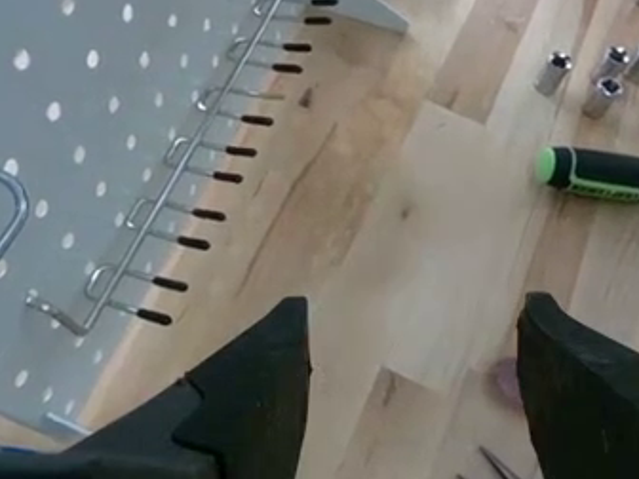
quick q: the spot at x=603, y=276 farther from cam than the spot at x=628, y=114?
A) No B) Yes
A) No
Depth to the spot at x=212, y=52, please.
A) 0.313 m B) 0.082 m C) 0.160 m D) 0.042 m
A) 0.313 m
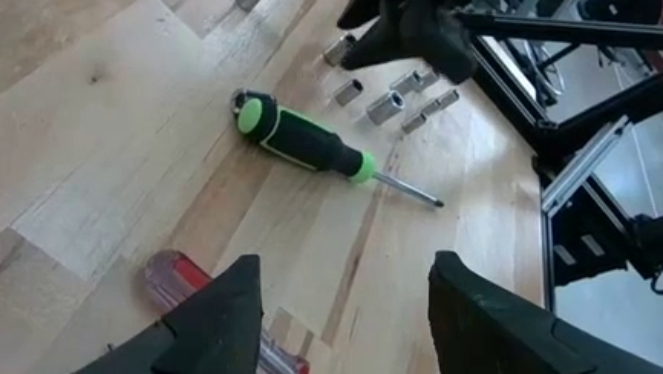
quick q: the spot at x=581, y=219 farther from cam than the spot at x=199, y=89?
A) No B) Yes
B) Yes
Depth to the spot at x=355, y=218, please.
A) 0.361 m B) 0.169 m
A) 0.361 m
